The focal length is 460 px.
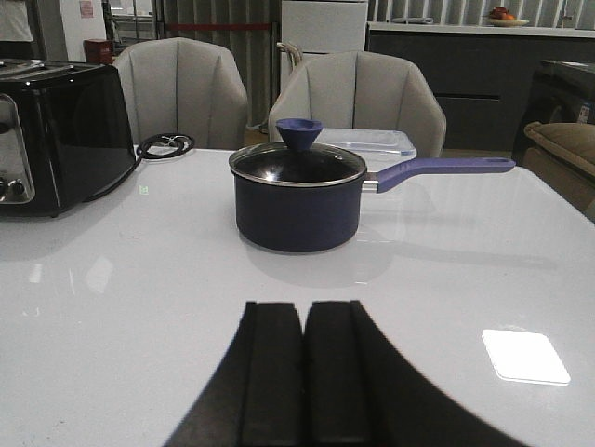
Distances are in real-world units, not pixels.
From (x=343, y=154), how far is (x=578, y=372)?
0.34 meters

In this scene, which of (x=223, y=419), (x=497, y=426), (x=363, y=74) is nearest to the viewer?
(x=223, y=419)

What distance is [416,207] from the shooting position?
2.236 feet

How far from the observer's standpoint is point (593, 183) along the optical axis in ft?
4.14

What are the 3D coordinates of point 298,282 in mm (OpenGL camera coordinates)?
(5, -74, -483)

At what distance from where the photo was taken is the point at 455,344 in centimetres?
40.1

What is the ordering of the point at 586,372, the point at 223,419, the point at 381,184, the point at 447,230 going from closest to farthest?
1. the point at 223,419
2. the point at 586,372
3. the point at 381,184
4. the point at 447,230

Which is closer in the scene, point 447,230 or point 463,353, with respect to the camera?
point 463,353

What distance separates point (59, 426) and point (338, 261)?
313mm

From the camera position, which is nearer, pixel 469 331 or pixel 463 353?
pixel 463 353

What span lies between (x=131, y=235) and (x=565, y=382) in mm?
477

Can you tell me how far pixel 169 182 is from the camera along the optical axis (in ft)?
2.43

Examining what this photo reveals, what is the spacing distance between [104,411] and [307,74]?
1.15 metres

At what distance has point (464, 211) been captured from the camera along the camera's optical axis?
669 mm

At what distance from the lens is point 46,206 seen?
590 mm

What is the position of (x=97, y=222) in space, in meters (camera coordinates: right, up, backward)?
(-0.258, -0.012, -0.601)

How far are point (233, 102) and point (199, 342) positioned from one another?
1128 millimetres

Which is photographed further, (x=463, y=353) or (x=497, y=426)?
(x=463, y=353)

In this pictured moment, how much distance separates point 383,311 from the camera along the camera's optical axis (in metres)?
0.44

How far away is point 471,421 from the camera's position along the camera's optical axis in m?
0.08

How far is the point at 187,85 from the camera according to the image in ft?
4.94

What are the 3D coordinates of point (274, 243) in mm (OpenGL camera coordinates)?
(-23, -36, -536)

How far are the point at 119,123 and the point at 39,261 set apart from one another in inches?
11.82
